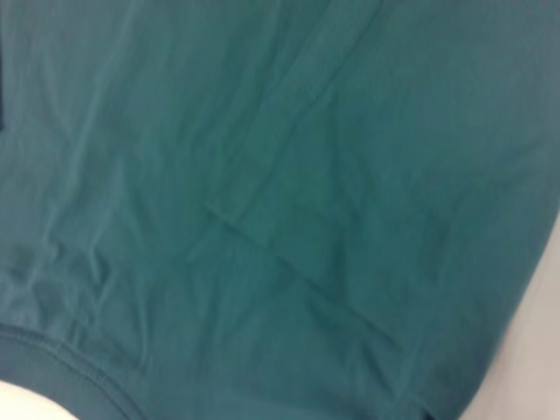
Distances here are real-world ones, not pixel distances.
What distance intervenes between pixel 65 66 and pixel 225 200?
0.140m

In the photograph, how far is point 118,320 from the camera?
274 millimetres

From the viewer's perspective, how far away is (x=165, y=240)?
275mm

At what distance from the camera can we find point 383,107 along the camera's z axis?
0.233m

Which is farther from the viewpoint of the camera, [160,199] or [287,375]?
[160,199]

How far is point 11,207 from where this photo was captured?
1.064 feet

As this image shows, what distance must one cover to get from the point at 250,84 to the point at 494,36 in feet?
0.371

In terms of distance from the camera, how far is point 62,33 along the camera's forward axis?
1.046ft

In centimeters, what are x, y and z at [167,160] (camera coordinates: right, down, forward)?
(-6.3, -2.7, 28.1)

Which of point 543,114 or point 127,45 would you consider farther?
point 127,45

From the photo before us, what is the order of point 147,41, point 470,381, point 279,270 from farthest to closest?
point 147,41 → point 279,270 → point 470,381

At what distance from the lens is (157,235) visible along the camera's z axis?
0.278m

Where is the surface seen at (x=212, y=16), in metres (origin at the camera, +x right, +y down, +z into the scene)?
(-0.038, -0.102, 0.278)

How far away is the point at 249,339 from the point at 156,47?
0.165 m

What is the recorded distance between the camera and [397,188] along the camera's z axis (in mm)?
226

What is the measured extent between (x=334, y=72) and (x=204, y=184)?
8.5 centimetres

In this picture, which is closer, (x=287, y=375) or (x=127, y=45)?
(x=287, y=375)

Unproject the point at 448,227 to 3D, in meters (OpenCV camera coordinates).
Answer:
(0.066, 0.006, 0.216)

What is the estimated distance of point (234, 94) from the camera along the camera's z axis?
268mm

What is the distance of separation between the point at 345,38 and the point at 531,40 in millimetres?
79

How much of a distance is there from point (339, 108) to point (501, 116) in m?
0.069

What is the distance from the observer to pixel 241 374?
0.241 meters

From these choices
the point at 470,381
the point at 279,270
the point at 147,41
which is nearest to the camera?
the point at 470,381
